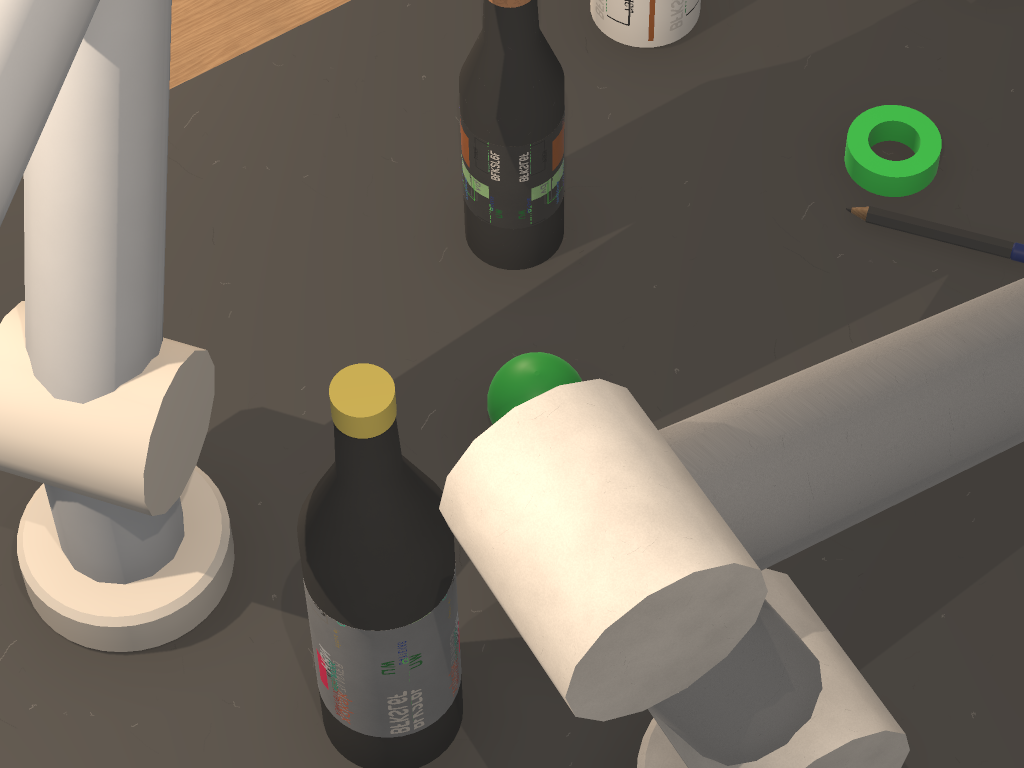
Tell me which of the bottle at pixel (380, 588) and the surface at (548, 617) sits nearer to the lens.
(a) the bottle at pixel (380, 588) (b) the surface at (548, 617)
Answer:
b
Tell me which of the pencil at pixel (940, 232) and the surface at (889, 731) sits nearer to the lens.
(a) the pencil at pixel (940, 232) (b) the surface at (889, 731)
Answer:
b
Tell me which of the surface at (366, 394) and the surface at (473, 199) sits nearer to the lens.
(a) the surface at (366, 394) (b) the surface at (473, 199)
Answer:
a
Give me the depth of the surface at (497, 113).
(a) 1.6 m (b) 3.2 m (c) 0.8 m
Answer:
a
